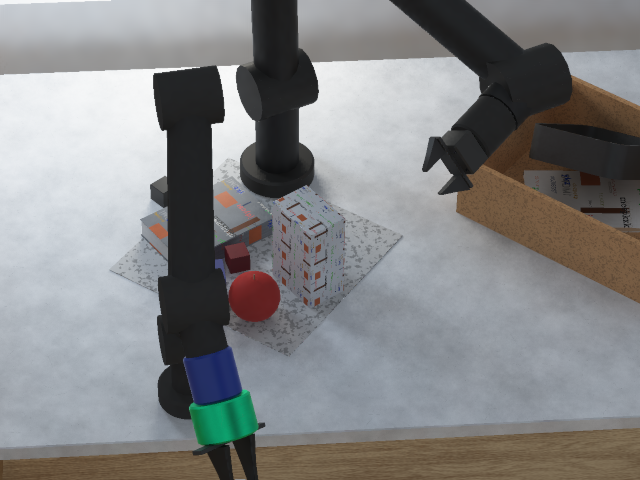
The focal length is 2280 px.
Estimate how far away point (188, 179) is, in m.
3.00
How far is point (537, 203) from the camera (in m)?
3.72
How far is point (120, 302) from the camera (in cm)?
368.6
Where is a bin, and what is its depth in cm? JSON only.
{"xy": [587, 151], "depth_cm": 374.1}
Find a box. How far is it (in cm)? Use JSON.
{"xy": [308, 246], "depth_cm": 359.1}
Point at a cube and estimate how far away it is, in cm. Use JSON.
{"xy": [237, 258], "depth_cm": 371.6}
